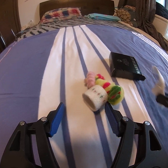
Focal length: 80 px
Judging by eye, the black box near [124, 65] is 15.4 centimeters from the camera.
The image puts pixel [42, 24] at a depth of 80.8 centimeters.
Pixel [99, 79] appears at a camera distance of 13.1 centimeters.
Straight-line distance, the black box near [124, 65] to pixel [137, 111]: 9.8 centimeters.
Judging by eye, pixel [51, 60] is 21.1 centimeters from the camera.
